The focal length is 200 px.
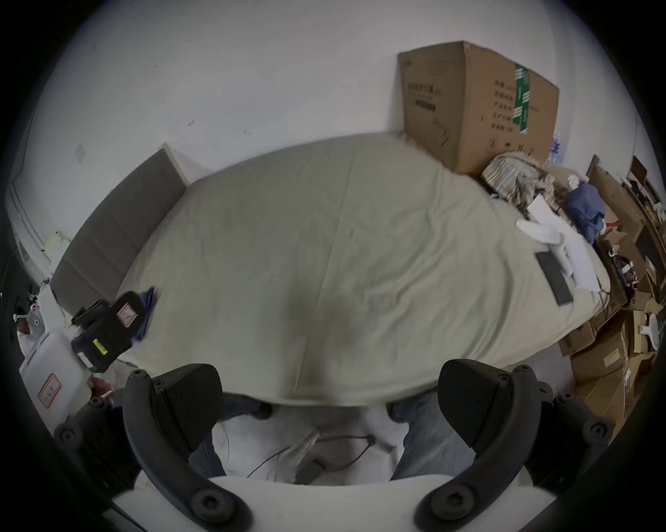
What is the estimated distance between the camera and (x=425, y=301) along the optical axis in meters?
0.327

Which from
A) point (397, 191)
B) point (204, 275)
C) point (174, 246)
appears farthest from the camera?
point (174, 246)

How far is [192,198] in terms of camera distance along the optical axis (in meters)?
0.867

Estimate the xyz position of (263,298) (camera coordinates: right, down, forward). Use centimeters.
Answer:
(-14.4, 6.6, 39.0)

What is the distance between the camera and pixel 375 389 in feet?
0.845

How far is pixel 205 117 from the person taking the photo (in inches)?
31.07

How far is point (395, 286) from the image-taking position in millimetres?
357

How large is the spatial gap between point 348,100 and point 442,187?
76.8 centimetres

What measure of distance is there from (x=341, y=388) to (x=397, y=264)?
0.255 m

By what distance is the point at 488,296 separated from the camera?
0.990 feet

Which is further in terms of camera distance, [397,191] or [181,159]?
[181,159]

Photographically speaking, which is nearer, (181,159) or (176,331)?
(176,331)

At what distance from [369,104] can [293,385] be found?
4.130 feet

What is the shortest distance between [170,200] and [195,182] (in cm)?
24.6

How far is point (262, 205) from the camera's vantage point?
0.616 m

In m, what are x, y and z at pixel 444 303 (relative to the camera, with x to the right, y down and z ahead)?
(0.202, 0.067, 0.316)

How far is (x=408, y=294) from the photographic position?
34.2 cm

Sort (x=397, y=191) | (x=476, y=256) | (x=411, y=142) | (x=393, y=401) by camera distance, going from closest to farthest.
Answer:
(x=393, y=401)
(x=476, y=256)
(x=397, y=191)
(x=411, y=142)

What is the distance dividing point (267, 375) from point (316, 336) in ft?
0.366

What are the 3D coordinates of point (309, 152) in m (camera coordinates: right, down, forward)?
(-0.119, -0.567, 0.870)

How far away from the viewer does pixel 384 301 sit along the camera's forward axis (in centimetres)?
34.4

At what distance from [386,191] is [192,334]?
64.0 centimetres
